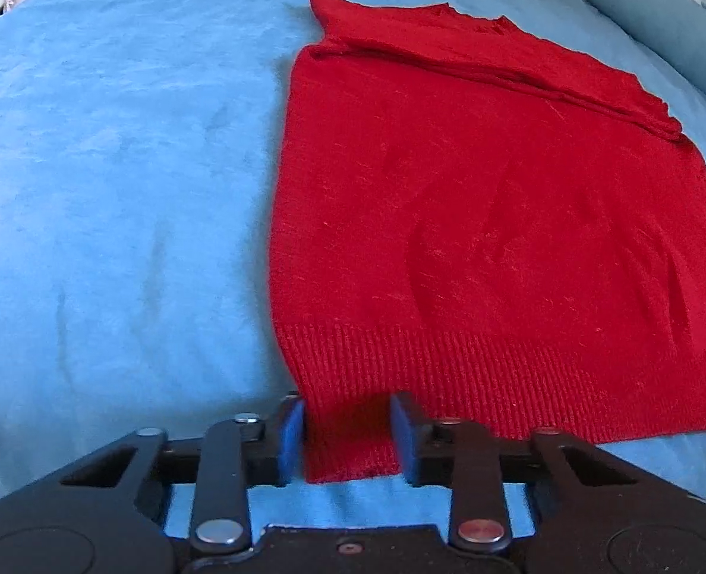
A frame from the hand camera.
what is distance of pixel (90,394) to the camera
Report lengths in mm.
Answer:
139 mm
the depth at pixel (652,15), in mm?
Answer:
678 mm
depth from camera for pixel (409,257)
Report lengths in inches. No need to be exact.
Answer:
8 in
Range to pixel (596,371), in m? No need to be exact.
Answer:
0.18 m
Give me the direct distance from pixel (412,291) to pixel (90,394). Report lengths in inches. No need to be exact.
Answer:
5 in
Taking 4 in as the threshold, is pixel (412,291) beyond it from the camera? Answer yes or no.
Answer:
yes
